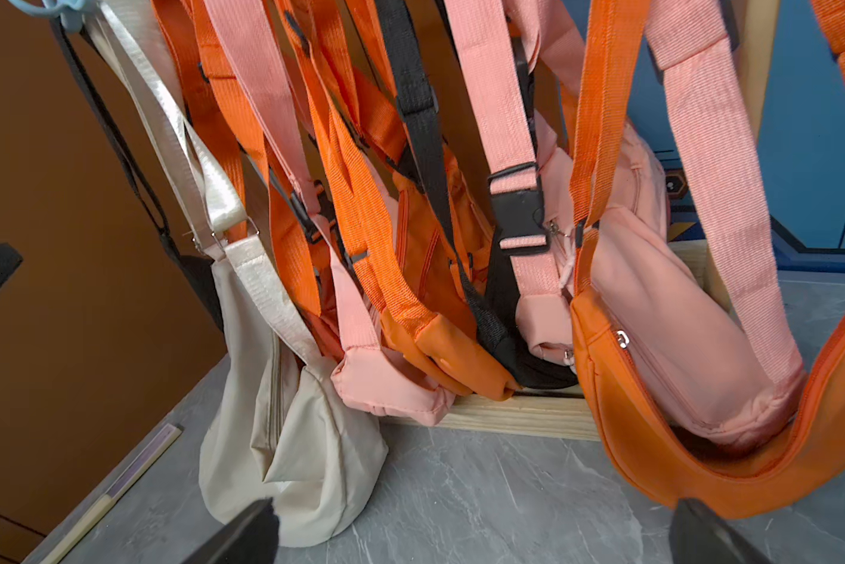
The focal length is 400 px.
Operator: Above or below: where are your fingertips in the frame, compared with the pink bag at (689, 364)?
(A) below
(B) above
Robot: (A)
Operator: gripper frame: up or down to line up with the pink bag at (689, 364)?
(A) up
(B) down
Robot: (B)
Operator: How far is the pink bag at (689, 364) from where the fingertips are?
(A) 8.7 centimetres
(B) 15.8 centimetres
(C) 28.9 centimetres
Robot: (C)
